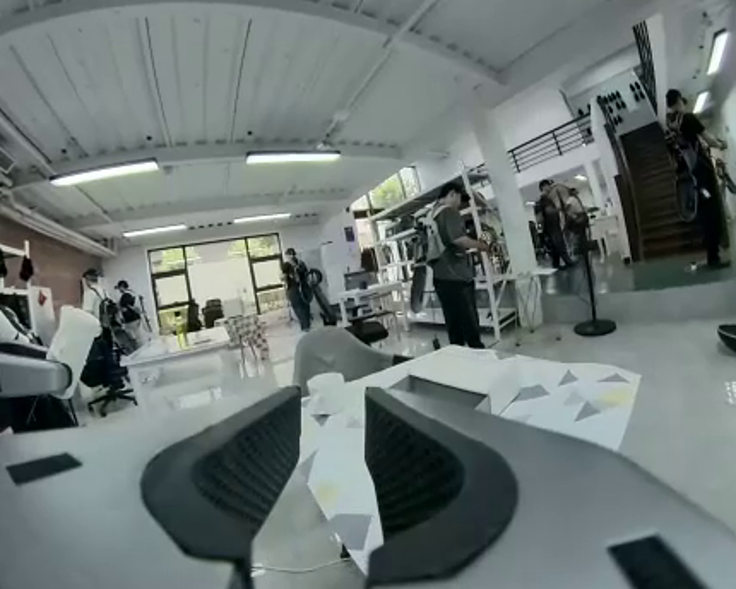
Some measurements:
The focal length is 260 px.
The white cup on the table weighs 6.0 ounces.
Operator: Distance of point 493,88 relative to the table located at 548,392?
Robot: My estimate is 11.1 ft.
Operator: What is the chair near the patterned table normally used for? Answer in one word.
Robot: Sitting
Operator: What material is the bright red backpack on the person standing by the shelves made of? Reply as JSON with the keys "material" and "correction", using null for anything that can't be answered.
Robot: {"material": null, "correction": "The backpack on the person by the shelves is not bright red; it is a pale, whitish colour."}
Operator: In this image, which is closer: the table located at 548,392 or point 154,136?
Robot: I'd say the table located at 548,392.
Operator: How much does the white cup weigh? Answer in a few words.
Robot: 6.0 ounces
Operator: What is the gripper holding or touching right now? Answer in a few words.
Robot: Nothing; its jaws are empty.
